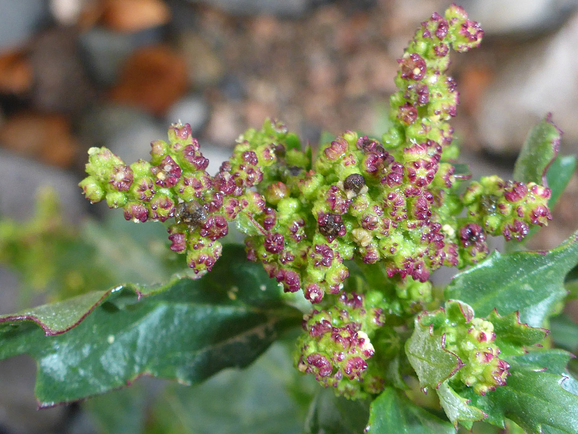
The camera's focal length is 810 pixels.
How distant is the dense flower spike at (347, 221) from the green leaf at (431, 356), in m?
0.008 m
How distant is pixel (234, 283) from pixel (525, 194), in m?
0.018 m
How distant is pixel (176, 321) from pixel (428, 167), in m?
0.019 m
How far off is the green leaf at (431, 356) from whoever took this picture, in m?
0.041 m
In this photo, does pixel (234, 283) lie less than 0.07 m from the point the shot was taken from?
Yes
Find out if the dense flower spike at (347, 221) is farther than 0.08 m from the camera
No
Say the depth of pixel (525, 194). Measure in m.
0.042 m
